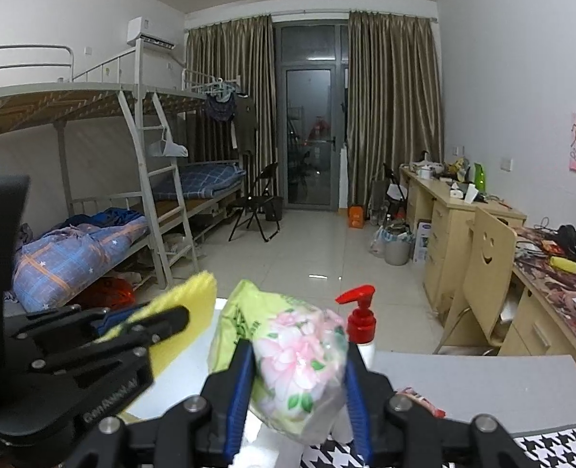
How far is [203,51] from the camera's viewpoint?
3393 millimetres

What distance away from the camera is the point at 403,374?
14.75 inches

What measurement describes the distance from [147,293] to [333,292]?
138.1 centimetres

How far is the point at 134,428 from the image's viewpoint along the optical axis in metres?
0.06

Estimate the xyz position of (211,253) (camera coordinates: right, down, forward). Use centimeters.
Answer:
(-71.9, 17.6, 268.5)

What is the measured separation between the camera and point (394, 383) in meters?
0.36

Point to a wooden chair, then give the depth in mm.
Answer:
[483, 273], 944 mm

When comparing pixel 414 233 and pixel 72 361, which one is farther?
pixel 414 233

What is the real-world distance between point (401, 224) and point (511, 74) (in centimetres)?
162.5

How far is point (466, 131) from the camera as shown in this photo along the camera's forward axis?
237.5 cm

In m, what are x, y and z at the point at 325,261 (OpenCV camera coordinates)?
(0.322, 0.234, 2.499)

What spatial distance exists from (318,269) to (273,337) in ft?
7.45

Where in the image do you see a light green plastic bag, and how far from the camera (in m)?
[239, 321], 0.121 m

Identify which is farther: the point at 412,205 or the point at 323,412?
the point at 412,205

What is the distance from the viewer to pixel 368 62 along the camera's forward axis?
10.020 feet

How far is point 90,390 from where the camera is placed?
0.275ft

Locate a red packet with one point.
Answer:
(421,402)

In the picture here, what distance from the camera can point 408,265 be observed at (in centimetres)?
238.8

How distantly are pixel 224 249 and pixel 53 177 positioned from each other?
177.3cm

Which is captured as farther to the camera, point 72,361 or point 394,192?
point 394,192
